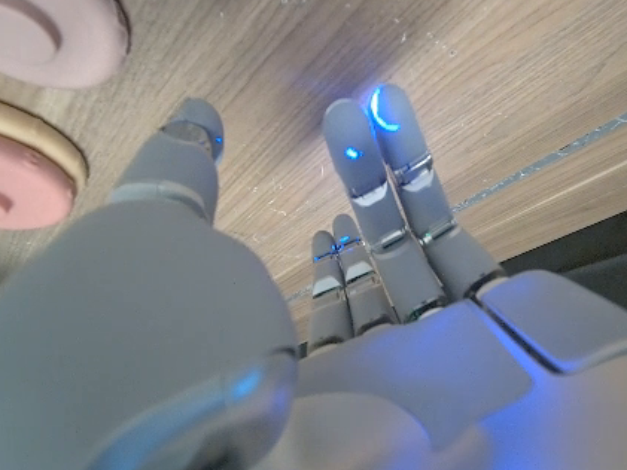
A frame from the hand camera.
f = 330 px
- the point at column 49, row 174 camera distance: 23.3 cm
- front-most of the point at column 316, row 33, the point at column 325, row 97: The point at column 316, row 33
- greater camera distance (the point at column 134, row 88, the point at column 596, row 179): The point at column 596, row 179
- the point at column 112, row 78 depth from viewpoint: 21.5 cm
